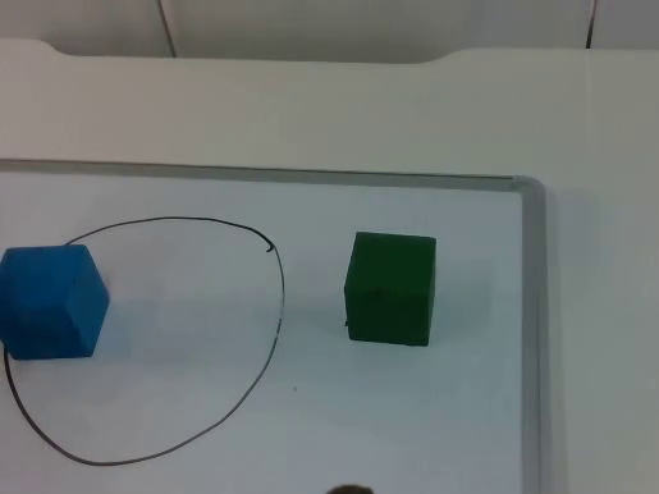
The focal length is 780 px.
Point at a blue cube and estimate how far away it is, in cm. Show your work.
Location: (53, 288)
Opposite edges: (54, 246), (54, 357)
Span in the image = 357 − 246 = 111 px
True span ≈ 6.8 cm
Distance from the camera = focal length × true span / span in the image = 780 × 6.8 / 111 = 47.8 cm
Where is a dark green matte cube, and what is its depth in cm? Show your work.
Location: (390, 274)
Opposite edges: (384, 342), (394, 234)
Span in the image = √((394 − 384)² + (342 − 234)²) = 108 px
True span ≈ 6.7 cm
Distance from the camera = focal length × true span / span in the image = 780 × 6.7 / 108 = 48.4 cm
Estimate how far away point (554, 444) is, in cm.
43.8
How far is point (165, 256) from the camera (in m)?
0.55
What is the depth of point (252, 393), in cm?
46.6
